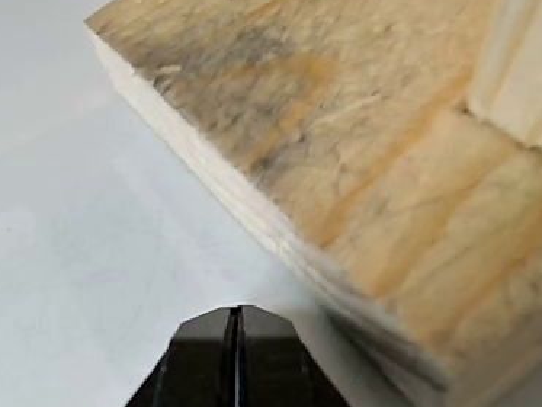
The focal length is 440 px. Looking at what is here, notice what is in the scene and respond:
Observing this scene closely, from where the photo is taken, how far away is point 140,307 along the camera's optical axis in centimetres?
11.3

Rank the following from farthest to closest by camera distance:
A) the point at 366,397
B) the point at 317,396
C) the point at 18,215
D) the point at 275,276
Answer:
the point at 18,215
the point at 275,276
the point at 366,397
the point at 317,396

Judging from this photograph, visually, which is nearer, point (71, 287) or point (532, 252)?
point (532, 252)

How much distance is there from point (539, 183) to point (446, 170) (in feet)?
0.049

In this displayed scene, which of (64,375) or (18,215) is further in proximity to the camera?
(18,215)

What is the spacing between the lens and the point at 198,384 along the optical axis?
0.063 m

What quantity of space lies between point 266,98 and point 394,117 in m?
0.031

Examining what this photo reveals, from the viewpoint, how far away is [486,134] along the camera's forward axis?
0.092 m

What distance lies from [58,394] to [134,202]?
6.2 centimetres

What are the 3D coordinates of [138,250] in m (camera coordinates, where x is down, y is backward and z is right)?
(0.014, -0.126, -0.039)

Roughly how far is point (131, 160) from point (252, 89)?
0.057 m

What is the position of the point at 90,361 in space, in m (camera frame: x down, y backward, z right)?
(0.040, -0.104, -0.046)

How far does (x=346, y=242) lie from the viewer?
0.270 ft

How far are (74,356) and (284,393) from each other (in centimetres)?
7.0

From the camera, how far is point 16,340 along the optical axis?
0.365 feet

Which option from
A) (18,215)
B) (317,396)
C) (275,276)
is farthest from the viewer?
(18,215)

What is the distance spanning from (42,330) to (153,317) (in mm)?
32

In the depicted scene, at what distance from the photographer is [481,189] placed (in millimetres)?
84

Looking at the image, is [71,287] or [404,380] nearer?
[404,380]

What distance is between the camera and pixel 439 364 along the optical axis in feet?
0.219

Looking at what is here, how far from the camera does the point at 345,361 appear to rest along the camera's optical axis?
97mm

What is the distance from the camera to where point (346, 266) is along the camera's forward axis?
7.9cm

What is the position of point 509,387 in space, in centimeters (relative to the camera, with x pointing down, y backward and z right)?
(3.6, -8.5, 4.6)
